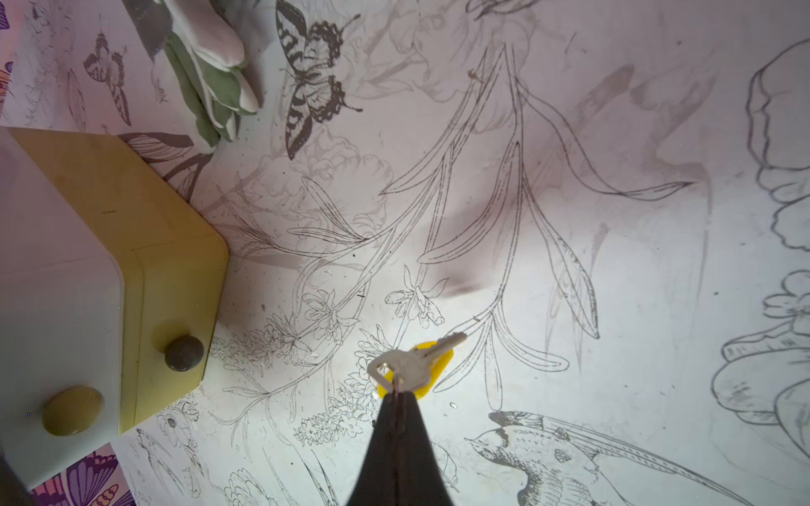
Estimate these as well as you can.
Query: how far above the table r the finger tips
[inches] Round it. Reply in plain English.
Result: The drop is 3 inches.
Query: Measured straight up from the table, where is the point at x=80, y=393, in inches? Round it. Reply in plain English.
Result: It's 4 inches up.
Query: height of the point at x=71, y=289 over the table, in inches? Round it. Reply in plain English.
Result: It's 4 inches up.
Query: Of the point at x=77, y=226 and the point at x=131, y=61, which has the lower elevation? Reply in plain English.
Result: It's the point at x=131, y=61.
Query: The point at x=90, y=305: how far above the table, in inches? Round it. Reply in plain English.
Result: It's 4 inches up.
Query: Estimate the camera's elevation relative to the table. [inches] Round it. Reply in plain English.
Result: It's 6 inches up.
